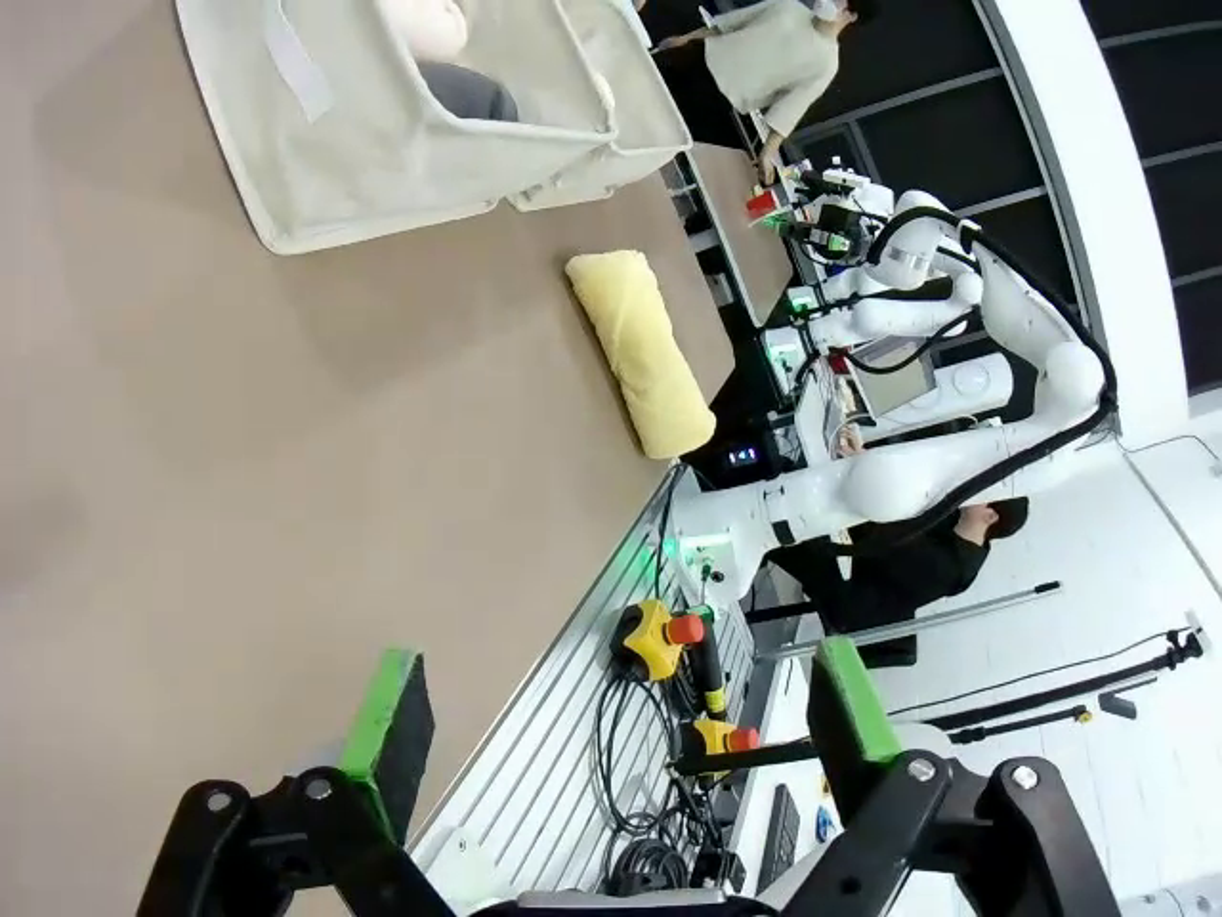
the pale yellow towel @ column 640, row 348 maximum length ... 21.6 cm.
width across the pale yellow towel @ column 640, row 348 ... 7.3 cm.
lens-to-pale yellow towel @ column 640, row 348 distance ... 66.2 cm.
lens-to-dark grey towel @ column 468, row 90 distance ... 44.7 cm.
